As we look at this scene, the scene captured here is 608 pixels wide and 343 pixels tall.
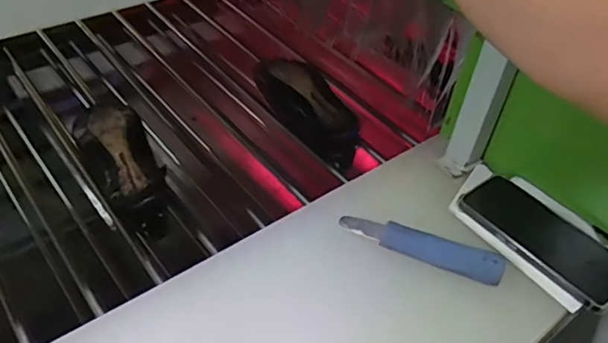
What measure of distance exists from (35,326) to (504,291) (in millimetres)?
734

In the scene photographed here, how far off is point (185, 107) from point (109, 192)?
0.496 meters

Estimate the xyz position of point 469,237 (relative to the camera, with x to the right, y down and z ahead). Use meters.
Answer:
(0.171, 0.068, 0.550)

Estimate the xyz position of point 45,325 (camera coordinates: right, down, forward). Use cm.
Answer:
(-42.2, 25.1, 87.1)

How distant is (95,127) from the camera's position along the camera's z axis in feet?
2.118

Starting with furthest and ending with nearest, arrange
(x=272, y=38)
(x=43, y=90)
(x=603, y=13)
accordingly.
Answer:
(x=43, y=90)
(x=272, y=38)
(x=603, y=13)

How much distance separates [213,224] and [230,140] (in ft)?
0.511

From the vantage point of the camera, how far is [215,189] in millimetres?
968

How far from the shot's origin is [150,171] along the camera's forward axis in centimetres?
59.1

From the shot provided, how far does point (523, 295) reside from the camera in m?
0.499

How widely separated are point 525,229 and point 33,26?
26.22 inches

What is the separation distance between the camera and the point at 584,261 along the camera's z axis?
544mm

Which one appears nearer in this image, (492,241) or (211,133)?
(492,241)

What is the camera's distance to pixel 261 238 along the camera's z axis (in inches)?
20.11

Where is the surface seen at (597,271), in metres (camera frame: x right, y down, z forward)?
(0.293, 0.100, 0.534)

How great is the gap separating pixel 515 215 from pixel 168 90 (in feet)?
2.358

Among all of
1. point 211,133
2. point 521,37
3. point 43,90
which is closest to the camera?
point 521,37

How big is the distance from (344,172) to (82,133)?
12.84 inches

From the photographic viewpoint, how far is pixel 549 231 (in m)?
0.564

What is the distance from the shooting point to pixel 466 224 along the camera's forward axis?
55.3cm

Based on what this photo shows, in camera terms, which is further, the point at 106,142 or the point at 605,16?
the point at 106,142

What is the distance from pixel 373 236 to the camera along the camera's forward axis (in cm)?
52.4

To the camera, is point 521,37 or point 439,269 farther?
point 439,269
